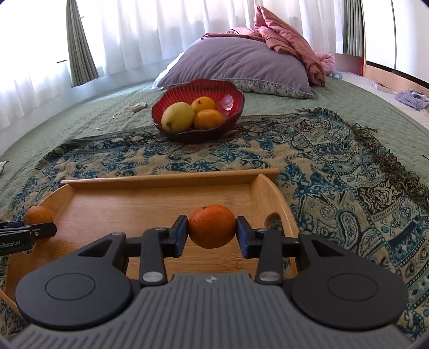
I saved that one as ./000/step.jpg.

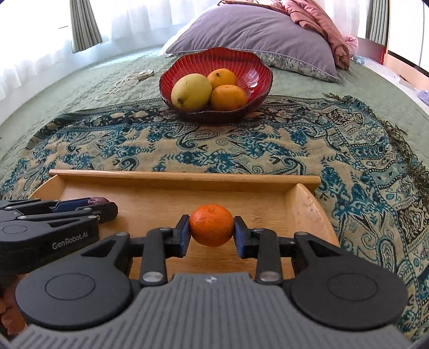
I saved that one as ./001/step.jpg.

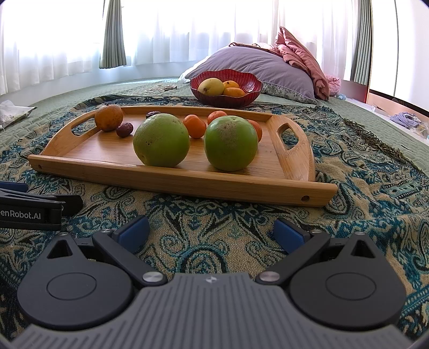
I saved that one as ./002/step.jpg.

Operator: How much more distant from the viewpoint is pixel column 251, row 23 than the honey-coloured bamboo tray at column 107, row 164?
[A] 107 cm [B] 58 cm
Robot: [A]
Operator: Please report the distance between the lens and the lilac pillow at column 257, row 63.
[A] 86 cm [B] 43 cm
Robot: [A]
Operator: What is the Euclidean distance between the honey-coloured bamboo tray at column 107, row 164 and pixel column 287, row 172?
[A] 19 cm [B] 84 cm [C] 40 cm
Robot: [A]
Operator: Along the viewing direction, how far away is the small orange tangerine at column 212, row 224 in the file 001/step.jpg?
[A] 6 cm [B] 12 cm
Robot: [B]
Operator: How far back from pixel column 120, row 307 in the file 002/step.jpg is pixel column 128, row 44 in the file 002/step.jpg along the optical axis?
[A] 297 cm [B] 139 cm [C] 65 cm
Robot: [B]
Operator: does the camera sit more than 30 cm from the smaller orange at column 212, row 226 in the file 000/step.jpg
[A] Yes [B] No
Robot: [B]
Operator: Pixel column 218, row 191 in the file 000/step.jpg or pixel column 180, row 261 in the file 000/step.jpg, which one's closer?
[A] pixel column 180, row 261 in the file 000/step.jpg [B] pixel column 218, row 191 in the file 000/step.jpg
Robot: [A]
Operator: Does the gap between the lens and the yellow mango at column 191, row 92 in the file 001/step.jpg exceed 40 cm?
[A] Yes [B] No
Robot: [B]
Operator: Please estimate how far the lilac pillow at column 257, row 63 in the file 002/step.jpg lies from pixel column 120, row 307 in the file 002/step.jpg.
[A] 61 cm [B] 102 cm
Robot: [B]
